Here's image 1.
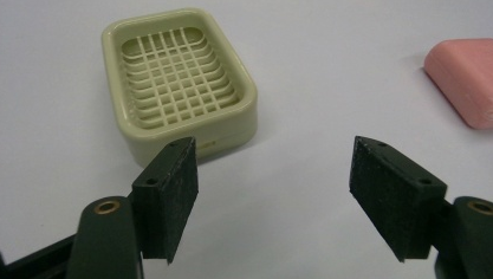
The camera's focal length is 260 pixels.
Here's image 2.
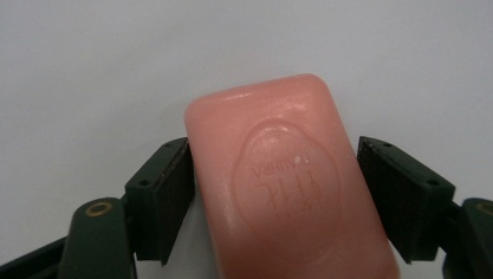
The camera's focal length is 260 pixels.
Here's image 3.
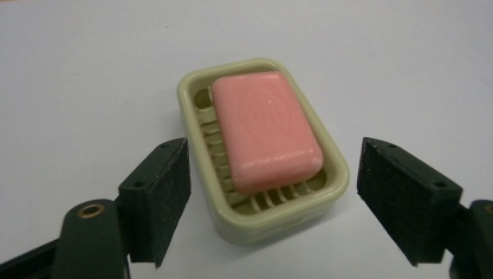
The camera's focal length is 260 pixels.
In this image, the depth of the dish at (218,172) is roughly 16.0 centimetres.
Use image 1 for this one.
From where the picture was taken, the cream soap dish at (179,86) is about 18.3 centimetres away.
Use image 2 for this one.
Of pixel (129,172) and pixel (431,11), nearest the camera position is pixel (129,172).
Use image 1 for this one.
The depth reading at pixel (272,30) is 25.1 centimetres.
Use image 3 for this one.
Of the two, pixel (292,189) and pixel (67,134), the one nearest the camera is pixel (292,189).
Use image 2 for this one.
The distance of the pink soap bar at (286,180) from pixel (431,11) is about 13.0 centimetres.
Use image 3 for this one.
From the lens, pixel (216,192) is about 14.0 centimetres away.
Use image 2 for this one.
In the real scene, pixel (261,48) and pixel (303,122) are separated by 5.5 centimetres, point to point.
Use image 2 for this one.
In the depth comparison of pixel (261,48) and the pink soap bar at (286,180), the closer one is the pink soap bar at (286,180).
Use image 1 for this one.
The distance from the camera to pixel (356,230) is 14.4 centimetres.
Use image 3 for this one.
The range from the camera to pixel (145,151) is 18.6 centimetres.
